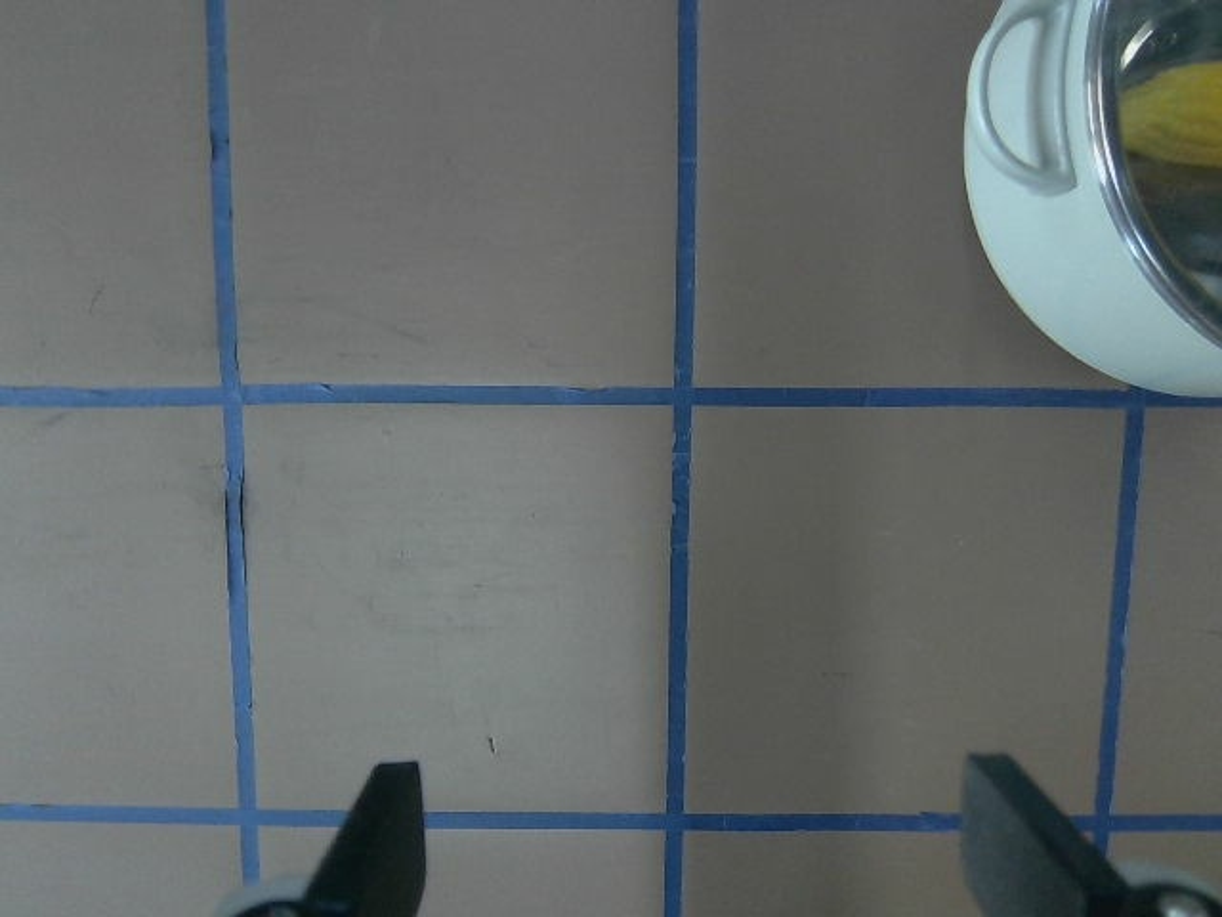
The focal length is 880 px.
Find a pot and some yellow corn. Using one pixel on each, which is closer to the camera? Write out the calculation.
Pot: at (1093, 138), depth ≈ 31.9 cm
Yellow corn: at (1169, 113), depth ≈ 36.6 cm
Comparison: 31.9 < 36.6
Answer: pot
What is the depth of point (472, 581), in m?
0.479
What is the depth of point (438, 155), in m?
0.454
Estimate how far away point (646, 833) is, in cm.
49.5
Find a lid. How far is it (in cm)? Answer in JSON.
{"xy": [1152, 48], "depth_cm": 39.4}
